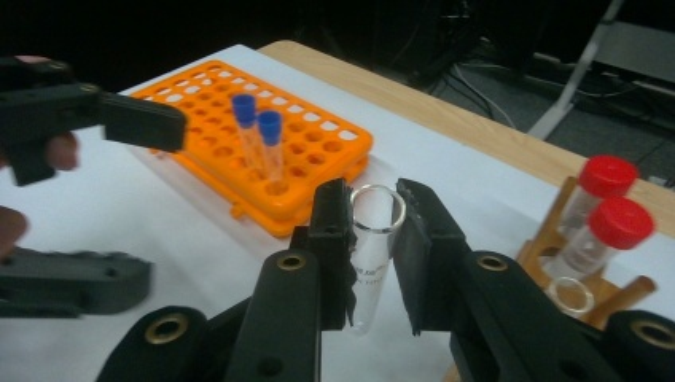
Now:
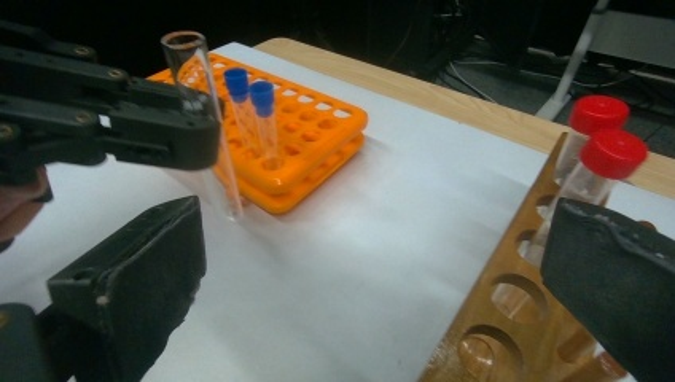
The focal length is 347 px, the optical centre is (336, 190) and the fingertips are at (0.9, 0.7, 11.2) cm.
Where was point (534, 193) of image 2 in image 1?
[538, 244]
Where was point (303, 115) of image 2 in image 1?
[309, 135]
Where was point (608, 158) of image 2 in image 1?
[616, 229]
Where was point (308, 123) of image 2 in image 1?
[314, 143]
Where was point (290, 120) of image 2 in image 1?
[296, 139]
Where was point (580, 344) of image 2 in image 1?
out of view
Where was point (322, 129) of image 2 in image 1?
[328, 152]
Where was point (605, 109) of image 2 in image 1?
[614, 171]
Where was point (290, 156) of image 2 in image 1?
[295, 178]
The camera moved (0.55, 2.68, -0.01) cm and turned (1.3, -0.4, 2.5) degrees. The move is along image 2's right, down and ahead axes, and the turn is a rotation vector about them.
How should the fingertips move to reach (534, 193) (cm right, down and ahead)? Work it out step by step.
In image 1: (538, 244)
Lens distortion: small
Corrected for the turn = (538, 244) rotated by (-1.3, 0.4, -2.5) degrees = (544, 243)
Shift in y = 243 − 193 = 50 px
Pixels from centre = 243 − 190 = 53 px
Depth = (focal length × move down − pixels from centre × move ahead) ÷ shift = (347 × 2.68 − 53 × (-0.01)) ÷ 50 = (929.96 − (-0.53)) ÷ 50 = 930.49 ÷ 50 = 18.6 cm
Right of the camera = (x − centre x) × depth ÷ focal length = (534 − 336) × 18.6 ÷ 347 = 10.6 cm
Down from the camera = (y − centre y) × depth ÷ focal length = (193 − 190) × 18.6 ÷ 347 = 0.2 cm
From the fingertips = (right, down, depth) − fingertips = (10.6, 0.2, 18.6) − (0.9, 0.7, 11.2) = (9.7, -0.5, 7.4) cm
Would the fingertips close on that exact spot? no
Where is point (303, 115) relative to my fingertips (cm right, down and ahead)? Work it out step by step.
In image 1: (309, 135)
Lens distortion: small
Corrected for the turn = (309, 135) rotated by (-1.3, 0.4, -2.5) degrees = (309, 144)
Shift in y = 144 − 115 = 29 px
Pixels from centre = 144 − 190 = -46 px
Depth = (focal length × move down − pixels from centre × move ahead) ÷ shift = (347 × 2.68 − (-46) × (-0.01)) ÷ 29 = (929.96 − 0.46) ÷ 29 = 929.5 ÷ 29 = 32.1 cm
Right of the camera = (x − centre x) × depth ÷ focal length = (303 − 336) × 32.1 ÷ 347 = -3.1 cm
Down from the camera = (y − centre y) × depth ÷ focal length = (115 − 190) × 32.1 ÷ 347 = -6.9 cm
From the fingertips = (right, down, depth) − fingertips = (-3.1, -6.9, 32.1) − (0.9, 0.7, 11.2) = (-4.0, -7.6, 20.9) cm
Would the fingertips close on that exact spot? no
